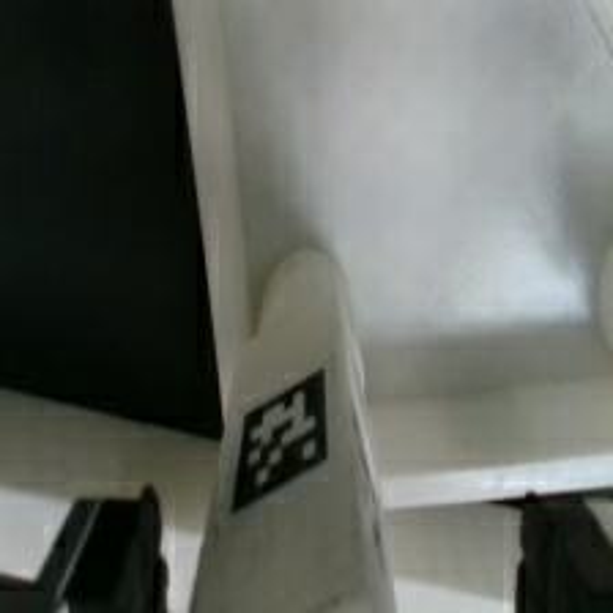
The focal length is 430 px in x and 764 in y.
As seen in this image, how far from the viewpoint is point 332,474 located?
0.269 feet

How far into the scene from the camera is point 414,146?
13.6 cm

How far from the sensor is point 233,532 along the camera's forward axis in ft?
0.28

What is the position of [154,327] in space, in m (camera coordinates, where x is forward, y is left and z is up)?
(0.152, 0.055, -0.005)

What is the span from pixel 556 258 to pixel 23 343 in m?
0.18

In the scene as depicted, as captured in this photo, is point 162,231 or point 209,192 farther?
point 162,231

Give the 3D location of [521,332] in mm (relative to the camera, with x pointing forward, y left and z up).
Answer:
(150, -73, -6)

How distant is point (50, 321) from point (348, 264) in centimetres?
10.4

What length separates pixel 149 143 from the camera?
0.452 feet

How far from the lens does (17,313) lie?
0.15m

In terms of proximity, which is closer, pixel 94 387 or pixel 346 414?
pixel 346 414

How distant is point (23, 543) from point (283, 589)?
0.362 ft

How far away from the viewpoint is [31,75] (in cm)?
13.3

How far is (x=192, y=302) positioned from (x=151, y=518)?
7.2cm

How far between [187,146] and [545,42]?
11.1 centimetres

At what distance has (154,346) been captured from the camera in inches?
6.04

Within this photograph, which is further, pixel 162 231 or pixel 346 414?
pixel 162 231

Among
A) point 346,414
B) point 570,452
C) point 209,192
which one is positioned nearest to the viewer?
point 346,414

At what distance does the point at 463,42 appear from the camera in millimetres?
129

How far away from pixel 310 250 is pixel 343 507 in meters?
0.07

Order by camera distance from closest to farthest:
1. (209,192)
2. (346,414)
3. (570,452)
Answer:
(346,414) < (209,192) < (570,452)

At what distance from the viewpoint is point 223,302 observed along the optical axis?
122 millimetres

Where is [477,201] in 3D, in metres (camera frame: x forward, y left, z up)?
(0.140, -0.054, 0.018)
